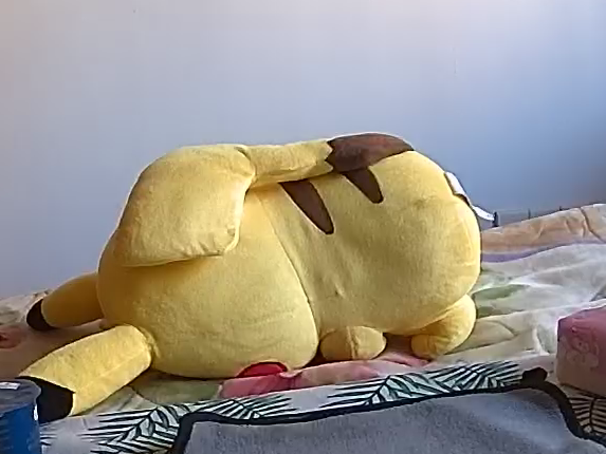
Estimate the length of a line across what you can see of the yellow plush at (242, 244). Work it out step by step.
Actual span ~ 21.6 cm
Edges: (226, 144), (261, 361)
Span in pixels = sqrt((261 - 226)**2 + (361 - 144)**2) = 220 px
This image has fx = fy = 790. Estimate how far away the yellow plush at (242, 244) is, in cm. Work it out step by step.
Depth = focal length * actual span / span in pixels = 790 * 21.6 / 220 = 77.6 cm
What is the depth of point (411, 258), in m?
0.749
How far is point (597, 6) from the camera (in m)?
1.659
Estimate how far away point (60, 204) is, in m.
1.797
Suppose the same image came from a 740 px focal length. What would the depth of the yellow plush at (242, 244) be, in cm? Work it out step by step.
Depth = focal length * actual span / span in pixels = 740 * 21.6 / 220 = 72.7 cm
